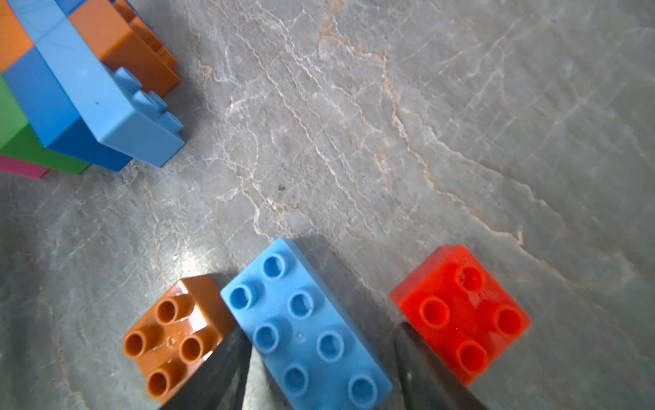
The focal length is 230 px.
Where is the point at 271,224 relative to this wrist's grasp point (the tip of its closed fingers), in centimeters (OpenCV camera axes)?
(-2.5, -4.1, 1.7)

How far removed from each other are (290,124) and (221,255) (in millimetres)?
70

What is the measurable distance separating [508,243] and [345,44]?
0.121 metres

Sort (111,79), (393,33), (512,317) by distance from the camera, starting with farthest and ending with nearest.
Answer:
1. (393,33)
2. (111,79)
3. (512,317)

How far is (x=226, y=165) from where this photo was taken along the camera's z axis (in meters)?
0.120

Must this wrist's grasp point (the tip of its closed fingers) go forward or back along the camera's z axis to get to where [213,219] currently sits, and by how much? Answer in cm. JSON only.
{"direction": "forward", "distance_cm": 2.1}

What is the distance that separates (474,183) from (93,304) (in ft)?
0.633

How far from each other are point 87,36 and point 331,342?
162 millimetres

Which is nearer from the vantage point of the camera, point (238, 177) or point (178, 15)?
point (238, 177)

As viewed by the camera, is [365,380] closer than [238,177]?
Yes

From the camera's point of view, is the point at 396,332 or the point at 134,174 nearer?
the point at 396,332

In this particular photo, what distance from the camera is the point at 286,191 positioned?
114mm

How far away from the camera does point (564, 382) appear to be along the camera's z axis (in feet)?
0.290

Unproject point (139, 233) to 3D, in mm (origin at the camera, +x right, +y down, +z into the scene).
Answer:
(-94, 14, 119)

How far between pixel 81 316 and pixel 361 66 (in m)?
0.186

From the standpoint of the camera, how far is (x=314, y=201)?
0.112 m

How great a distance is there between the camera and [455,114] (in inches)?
4.38

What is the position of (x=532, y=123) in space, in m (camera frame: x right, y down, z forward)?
(0.098, -0.035, 0.107)

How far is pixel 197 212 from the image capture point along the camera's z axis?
11.7cm

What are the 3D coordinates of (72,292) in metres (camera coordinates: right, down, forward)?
(-0.127, 0.042, 0.117)

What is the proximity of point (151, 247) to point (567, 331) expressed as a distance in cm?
18.8

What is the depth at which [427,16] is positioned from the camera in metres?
0.122

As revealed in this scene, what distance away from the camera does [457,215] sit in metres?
0.103

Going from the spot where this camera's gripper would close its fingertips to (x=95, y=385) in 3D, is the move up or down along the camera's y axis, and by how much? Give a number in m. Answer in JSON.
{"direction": "down", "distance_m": 0.029}

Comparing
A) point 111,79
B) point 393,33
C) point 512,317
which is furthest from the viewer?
point 393,33

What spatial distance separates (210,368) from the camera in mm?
70

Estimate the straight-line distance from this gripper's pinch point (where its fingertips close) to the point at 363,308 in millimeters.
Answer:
21
